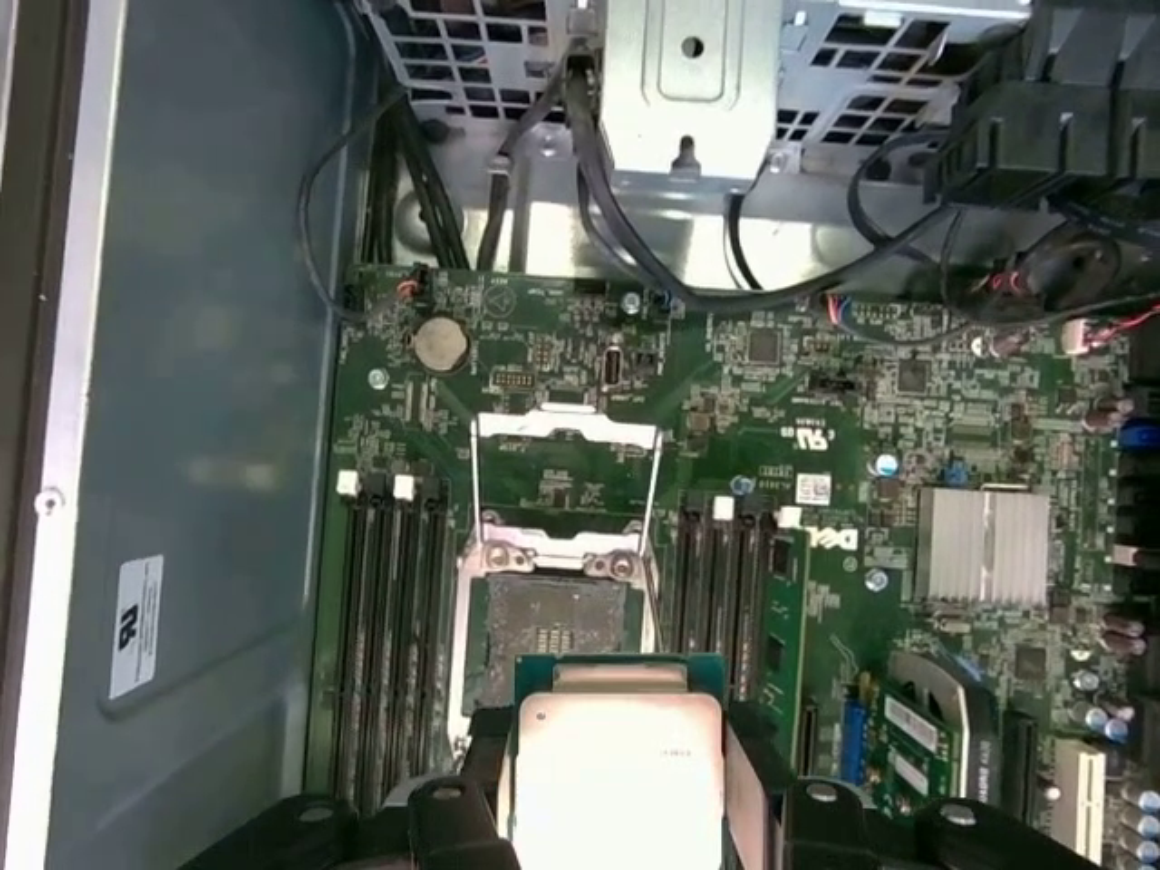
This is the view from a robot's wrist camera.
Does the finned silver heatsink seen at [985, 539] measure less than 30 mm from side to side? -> no
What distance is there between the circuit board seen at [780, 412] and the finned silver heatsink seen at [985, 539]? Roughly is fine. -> The distance separating the circuit board seen at [780, 412] and the finned silver heatsink seen at [985, 539] is roughly 88 mm.
